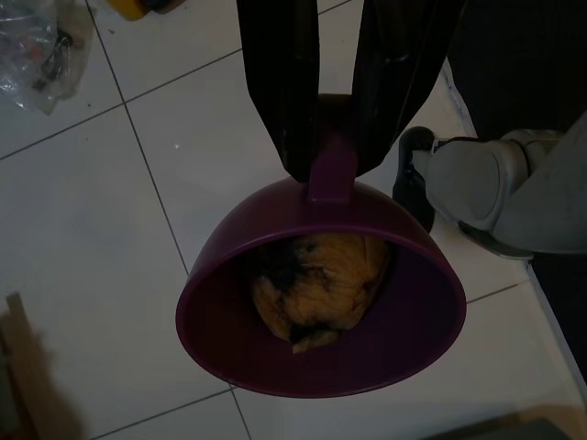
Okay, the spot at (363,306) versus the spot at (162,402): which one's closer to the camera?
the spot at (363,306)
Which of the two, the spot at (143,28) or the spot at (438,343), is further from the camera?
the spot at (143,28)
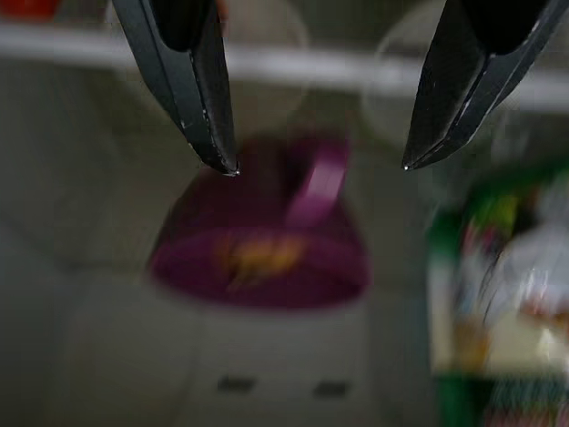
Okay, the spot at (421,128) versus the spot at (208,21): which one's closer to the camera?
the spot at (208,21)
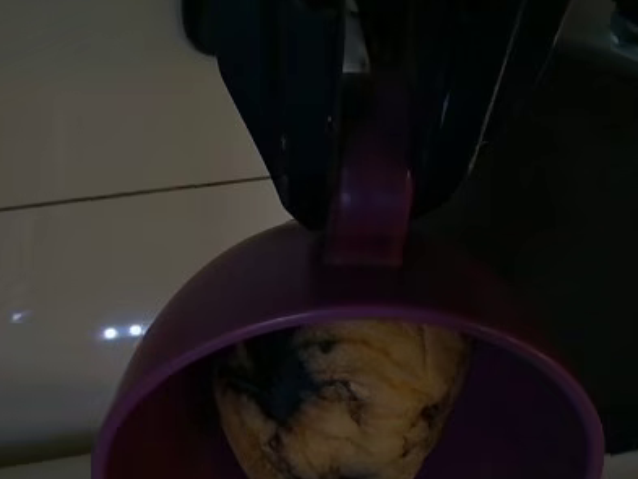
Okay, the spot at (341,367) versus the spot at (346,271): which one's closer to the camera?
the spot at (346,271)
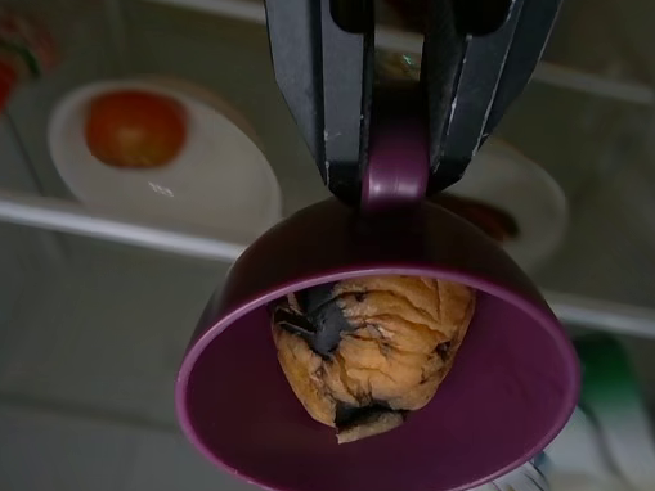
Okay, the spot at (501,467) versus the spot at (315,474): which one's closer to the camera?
the spot at (501,467)
